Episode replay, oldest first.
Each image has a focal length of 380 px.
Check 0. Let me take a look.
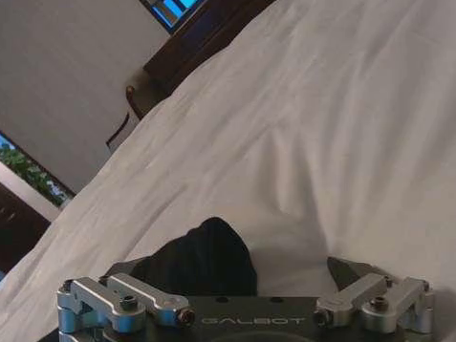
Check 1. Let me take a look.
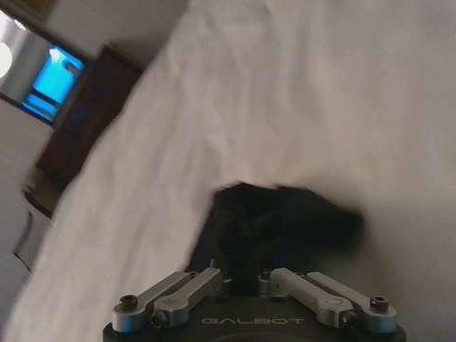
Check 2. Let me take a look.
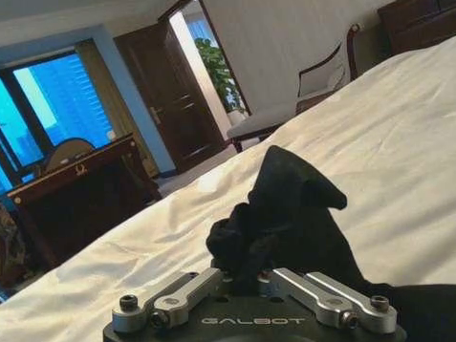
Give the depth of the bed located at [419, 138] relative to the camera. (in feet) 1.8 ft
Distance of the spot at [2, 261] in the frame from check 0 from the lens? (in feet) 14.4 ft
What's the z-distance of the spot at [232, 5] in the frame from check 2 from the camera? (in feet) 14.3 ft
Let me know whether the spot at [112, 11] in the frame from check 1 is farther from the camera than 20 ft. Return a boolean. False
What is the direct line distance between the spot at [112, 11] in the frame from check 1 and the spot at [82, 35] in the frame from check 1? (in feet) 1.1 ft
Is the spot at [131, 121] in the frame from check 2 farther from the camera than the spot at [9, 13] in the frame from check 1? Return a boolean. True
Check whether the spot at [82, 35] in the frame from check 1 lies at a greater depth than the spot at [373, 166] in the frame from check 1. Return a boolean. True
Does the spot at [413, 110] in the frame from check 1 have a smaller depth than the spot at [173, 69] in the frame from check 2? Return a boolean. True
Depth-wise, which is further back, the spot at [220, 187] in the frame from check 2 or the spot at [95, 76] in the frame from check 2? The spot at [95, 76] in the frame from check 2
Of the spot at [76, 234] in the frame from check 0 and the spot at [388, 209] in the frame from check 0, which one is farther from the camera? The spot at [76, 234] in the frame from check 0
